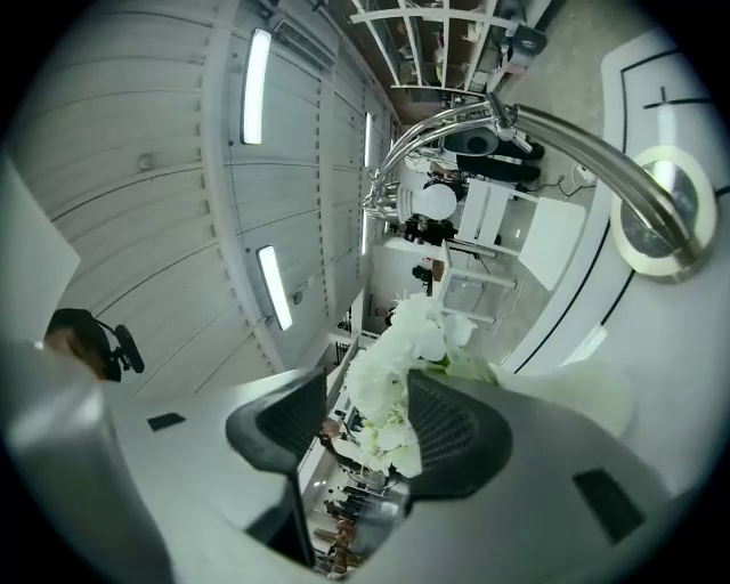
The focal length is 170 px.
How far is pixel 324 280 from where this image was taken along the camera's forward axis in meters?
3.734

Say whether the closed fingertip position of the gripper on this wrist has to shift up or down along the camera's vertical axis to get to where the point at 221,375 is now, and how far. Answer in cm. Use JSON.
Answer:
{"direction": "down", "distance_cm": 101.7}

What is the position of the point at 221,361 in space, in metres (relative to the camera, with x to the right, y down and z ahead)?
(-1.716, 0.863, 1.594)

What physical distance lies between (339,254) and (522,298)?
3.598 meters

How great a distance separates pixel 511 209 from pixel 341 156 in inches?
124.27

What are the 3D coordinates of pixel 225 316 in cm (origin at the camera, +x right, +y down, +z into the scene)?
(-158.6, 31.7, 160.1)

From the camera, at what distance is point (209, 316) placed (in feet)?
4.605

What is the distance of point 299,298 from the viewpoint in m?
2.336

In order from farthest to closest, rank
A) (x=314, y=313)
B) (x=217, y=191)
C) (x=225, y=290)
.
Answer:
(x=314, y=313) > (x=225, y=290) > (x=217, y=191)

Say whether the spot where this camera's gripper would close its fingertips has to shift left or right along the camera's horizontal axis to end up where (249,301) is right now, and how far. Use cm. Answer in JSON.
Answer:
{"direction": "left", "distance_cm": 133.2}

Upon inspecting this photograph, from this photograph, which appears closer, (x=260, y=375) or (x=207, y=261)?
(x=207, y=261)

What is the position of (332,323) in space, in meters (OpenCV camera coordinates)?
(-0.849, 0.872, 4.178)

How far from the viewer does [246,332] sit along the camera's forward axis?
1.941m

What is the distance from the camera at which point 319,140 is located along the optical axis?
7.313 feet

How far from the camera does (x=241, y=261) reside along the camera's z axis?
1535mm

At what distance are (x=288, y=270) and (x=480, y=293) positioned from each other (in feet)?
9.554

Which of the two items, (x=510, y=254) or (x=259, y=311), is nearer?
(x=510, y=254)

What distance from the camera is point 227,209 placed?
4.017ft

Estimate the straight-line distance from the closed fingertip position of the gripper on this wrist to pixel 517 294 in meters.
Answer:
1.899

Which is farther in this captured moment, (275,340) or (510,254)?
(275,340)

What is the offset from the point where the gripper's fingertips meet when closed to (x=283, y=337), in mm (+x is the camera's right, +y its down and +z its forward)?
(-1407, 777, 2595)

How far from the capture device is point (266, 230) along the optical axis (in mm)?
1936

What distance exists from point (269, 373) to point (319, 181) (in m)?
3.342

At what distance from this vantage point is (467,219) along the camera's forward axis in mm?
882

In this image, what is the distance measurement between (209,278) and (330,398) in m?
2.346

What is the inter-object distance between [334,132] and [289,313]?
10.673 feet

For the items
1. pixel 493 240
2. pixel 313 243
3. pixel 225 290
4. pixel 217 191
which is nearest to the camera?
pixel 493 240
